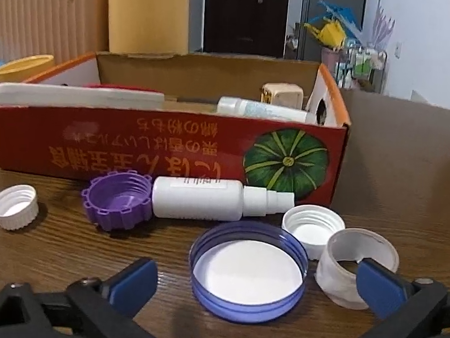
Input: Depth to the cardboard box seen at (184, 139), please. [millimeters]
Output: around 224 millimeters
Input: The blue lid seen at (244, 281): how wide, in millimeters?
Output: around 66 millimeters
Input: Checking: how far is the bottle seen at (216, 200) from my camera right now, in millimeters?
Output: around 215 millimeters
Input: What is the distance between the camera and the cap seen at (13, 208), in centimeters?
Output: around 20.7 centimeters
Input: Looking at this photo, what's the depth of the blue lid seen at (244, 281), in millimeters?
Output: around 181 millimeters
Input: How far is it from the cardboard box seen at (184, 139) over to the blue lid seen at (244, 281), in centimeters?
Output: around 10.4 centimeters
